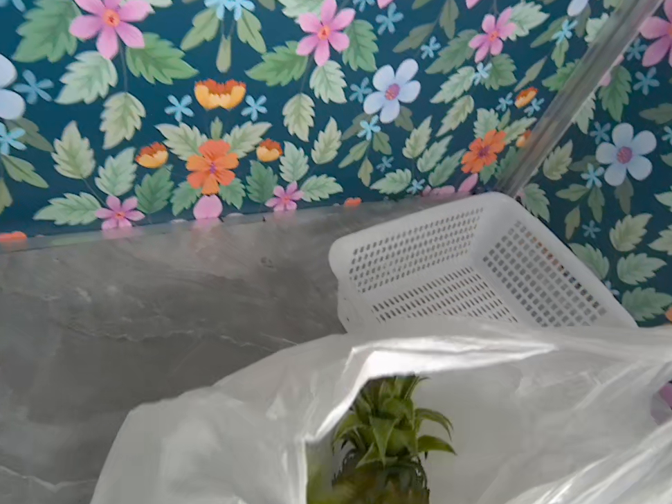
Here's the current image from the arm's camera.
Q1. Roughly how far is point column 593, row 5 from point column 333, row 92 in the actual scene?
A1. 41 centimetres

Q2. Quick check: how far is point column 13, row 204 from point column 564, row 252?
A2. 72 centimetres

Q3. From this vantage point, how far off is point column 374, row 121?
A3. 70 centimetres

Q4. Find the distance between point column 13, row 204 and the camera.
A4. 53 centimetres

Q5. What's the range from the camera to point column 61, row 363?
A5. 47 centimetres

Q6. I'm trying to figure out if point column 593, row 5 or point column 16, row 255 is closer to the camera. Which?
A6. point column 16, row 255

